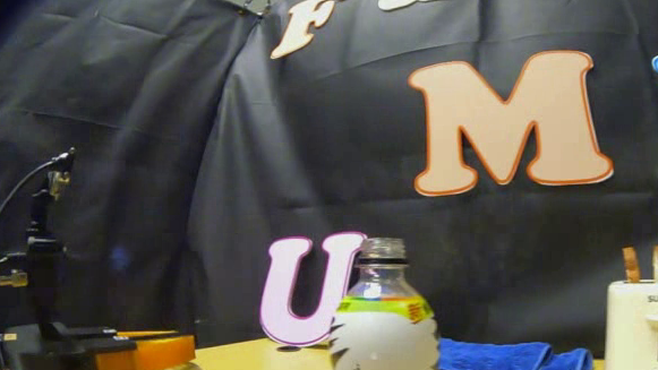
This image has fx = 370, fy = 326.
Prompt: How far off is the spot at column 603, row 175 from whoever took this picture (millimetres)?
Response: Around 538 millimetres.

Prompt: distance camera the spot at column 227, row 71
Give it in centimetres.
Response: Roughly 144.3 centimetres.

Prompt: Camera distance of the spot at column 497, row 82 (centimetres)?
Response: That's 68.0 centimetres.

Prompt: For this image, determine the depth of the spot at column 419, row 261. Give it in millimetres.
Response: Looks like 738 millimetres.

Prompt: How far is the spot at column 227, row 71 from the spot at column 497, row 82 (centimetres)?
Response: About 113.2 centimetres, straight-line.

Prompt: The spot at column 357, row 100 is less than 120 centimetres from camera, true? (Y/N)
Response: Y

